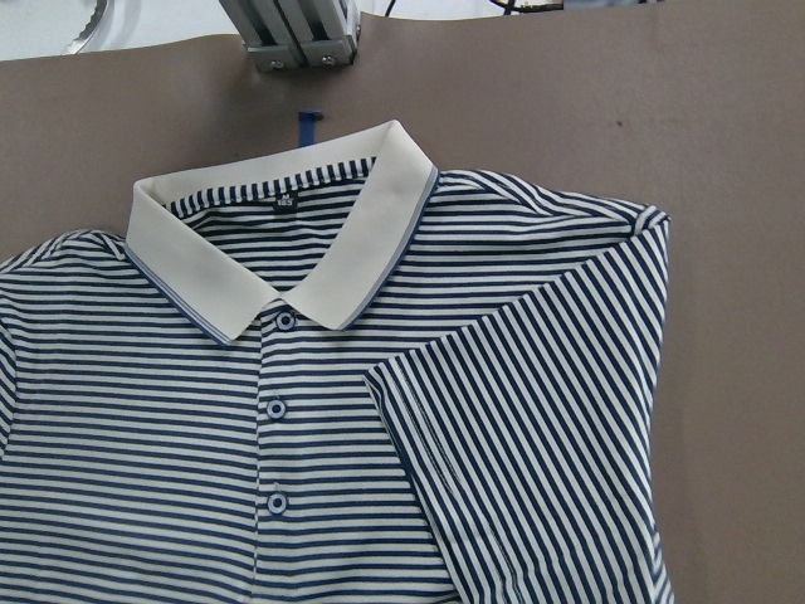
**Question:** Taking image rows numbered from the top, is the row of the small black tag located at x=286, y=201 minus the row of the collar positive or negative?
**Answer:** negative

**Question:** Which way should I slide the picture under the crop box to centre the collar, right or left?
**Answer:** right

**Question:** If the photo were a map with north at the top, would the small black tag located at x=286, y=201 be north of the collar?
**Answer:** yes

**Question:** If only the left half of the picture were kept, would the collar be cropped out?
**Answer:** no

